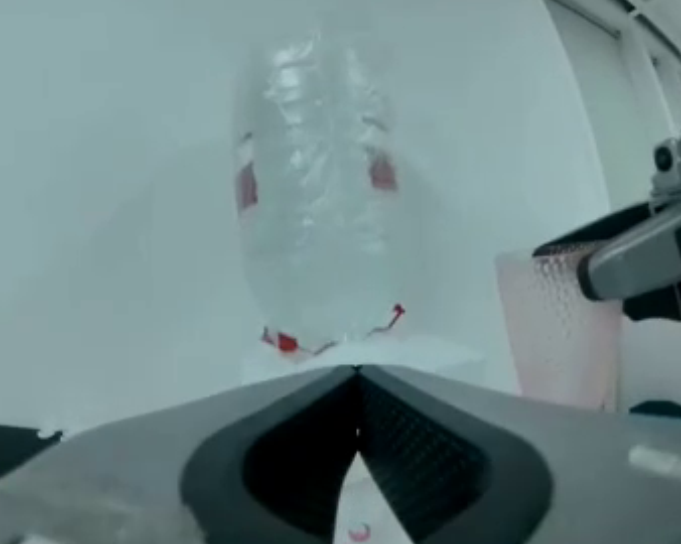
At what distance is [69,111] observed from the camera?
508 mm

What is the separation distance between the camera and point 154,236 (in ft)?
1.898

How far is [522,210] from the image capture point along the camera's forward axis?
2.679ft

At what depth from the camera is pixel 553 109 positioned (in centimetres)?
89.6

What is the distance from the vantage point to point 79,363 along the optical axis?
0.542 m

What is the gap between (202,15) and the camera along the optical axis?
570 mm

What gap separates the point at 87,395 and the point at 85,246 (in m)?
0.321

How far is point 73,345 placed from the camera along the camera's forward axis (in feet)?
1.767

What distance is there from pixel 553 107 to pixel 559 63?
308mm

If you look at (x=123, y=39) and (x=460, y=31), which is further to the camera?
(x=460, y=31)

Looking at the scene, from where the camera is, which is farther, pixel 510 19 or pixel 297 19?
pixel 510 19

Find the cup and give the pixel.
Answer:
[555, 329]

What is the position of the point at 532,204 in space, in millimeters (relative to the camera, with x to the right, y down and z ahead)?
(597, -189, 831)

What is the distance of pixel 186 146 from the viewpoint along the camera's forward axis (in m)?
0.588

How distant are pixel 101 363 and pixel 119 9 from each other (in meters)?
0.885

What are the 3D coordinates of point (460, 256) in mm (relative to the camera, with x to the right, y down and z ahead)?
(305, -32, 749)

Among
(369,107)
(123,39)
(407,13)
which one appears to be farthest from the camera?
(407,13)

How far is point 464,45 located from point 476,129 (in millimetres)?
324
